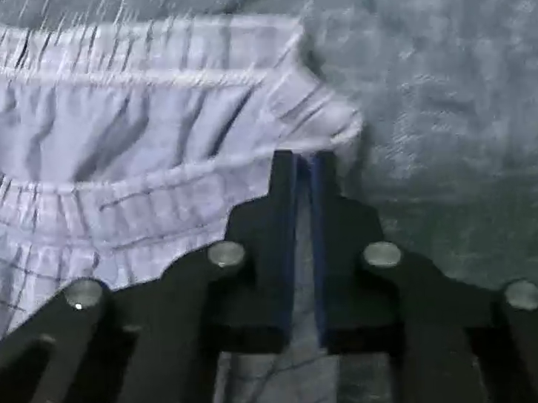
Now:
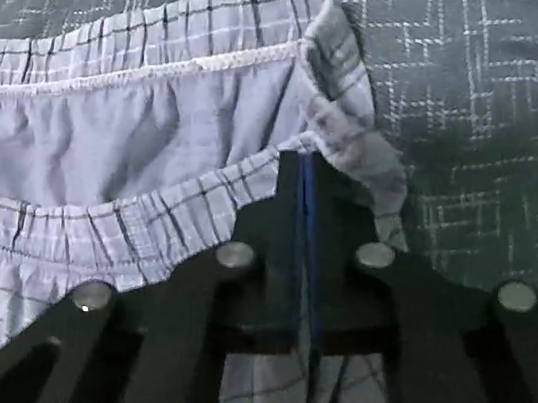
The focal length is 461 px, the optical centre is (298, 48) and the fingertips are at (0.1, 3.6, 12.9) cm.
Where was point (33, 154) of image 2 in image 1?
[17, 132]
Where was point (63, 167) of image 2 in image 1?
[42, 148]
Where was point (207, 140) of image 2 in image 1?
[167, 143]
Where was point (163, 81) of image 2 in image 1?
[141, 87]
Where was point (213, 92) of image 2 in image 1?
[180, 103]
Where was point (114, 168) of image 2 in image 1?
[87, 156]
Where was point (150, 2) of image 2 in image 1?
[138, 17]
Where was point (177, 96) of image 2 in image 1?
[150, 102]
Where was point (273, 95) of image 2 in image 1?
[228, 114]
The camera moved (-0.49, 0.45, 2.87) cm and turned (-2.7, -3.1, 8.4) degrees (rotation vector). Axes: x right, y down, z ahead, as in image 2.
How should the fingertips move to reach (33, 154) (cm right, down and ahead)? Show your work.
Same point in image 1: (17, 132)
Lens distortion: too large to triangulate
Estimated depth: about 15.5 cm
Right of the camera: about -10.4 cm
Down from the camera: about 4.1 cm
From the fingertips = (right, down, depth) - fingertips = (-10.4, 4.1, 15.5) - (0.1, 3.6, 12.9) = (-10.5, 0.5, 2.6) cm
Would closing now pinch that exact spot? no
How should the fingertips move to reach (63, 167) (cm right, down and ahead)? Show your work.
Same point in image 1: (42, 148)
Lens distortion: too large to triangulate
Estimated depth: about 15.1 cm
Right of the camera: about -8.8 cm
Down from the camera: about 4.4 cm
From the fingertips = (right, down, depth) - fingertips = (-8.8, 4.4, 15.1) - (0.1, 3.6, 12.9) = (-8.9, 0.8, 2.2) cm
Would closing now pinch that exact spot? no
